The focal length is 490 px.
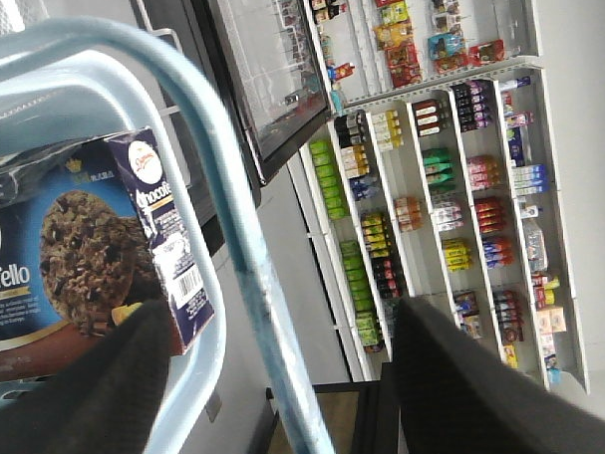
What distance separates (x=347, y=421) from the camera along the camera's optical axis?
2428mm

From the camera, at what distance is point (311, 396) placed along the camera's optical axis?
14.5cm

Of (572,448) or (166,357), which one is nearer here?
(572,448)

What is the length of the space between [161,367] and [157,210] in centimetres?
15.8

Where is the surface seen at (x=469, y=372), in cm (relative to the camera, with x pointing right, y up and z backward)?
(2.9, -2.5, -8.8)

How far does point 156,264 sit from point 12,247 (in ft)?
0.27

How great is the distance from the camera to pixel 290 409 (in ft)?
0.46

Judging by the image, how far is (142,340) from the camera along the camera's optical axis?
0.10 m

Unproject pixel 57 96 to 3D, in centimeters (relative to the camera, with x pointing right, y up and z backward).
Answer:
(-12.9, 6.9, -25.4)

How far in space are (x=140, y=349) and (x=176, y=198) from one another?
0.20 metres

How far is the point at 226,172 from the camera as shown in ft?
0.40

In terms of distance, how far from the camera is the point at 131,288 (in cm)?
25.7

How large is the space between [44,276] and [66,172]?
0.06m

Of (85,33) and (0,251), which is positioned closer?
(85,33)

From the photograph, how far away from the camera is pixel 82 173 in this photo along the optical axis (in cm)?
24.2

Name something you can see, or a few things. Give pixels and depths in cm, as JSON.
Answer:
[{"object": "dark navy rectangular cookie carton", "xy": [67, 261], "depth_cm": 26.1}, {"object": "light blue plastic basket", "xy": [195, 399], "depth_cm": 28.1}, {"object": "handle", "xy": [216, 164], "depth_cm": 12.1}]

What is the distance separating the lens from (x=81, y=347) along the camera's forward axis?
0.887 ft

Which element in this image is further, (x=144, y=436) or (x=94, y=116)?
(x=94, y=116)
